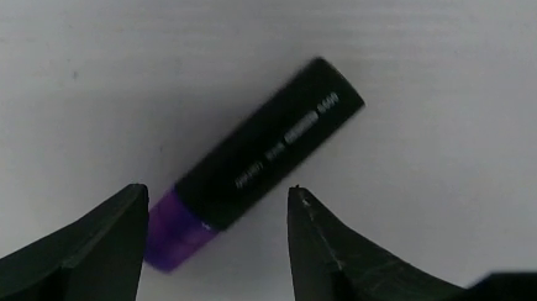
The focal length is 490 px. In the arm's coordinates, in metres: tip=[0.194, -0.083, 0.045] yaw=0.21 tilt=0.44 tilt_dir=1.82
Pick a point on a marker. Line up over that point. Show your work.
Marker: at (304, 114)
Going straight down, the gripper lands at: (220, 156)
Offset right in the picture ≈ 0.029 m
Offset up in the picture ≈ 0.017 m
Picture right, in the arm's axes = (cos(yaw), sin(yaw)) = (cos(0.21), sin(0.21)) = (0.978, 0.208)
Picture up, in the arm's axes = (-sin(yaw), cos(yaw)) = (-0.208, 0.978)
Move = offset right × picture right + offset up × picture up = 0.029 × (0.978, 0.208) + 0.017 × (-0.208, 0.978) = (0.025, 0.023) m
New position = tip + move = (0.194, -0.083) + (0.025, 0.023) = (0.219, -0.060) m
Length of the move = √(0.025² + 0.023²) = 0.034 m
Lined up before moving (within 0.02 m)? 0.034 ≥ 0.02, so no
